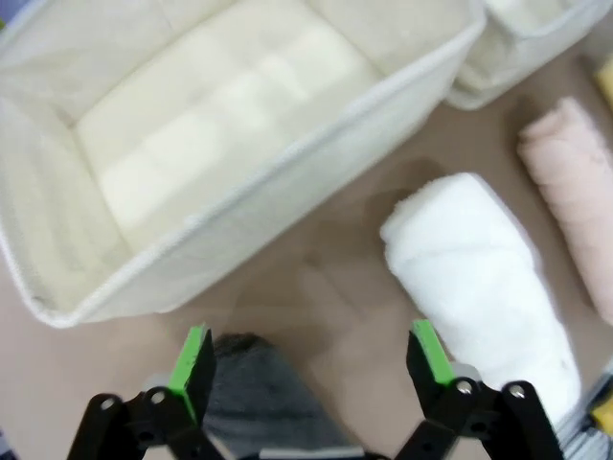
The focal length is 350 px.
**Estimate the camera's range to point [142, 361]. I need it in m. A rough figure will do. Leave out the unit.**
0.26

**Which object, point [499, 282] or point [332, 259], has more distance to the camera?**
point [332, 259]

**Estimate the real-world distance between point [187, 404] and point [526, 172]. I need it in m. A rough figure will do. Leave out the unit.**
0.32

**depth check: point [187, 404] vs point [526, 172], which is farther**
point [526, 172]

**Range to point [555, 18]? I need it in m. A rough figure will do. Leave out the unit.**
0.17

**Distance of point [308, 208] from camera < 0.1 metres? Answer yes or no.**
No.

